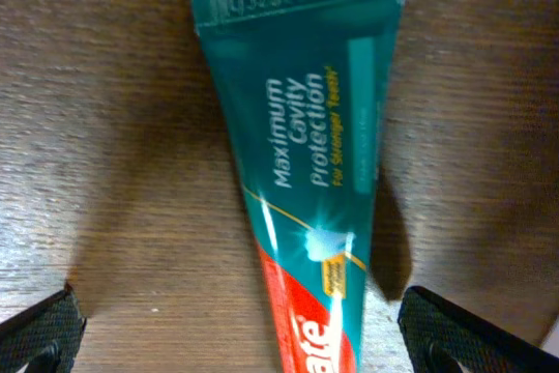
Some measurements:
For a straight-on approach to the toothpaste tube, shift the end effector 1.0 cm to the right and 6.8 cm up.
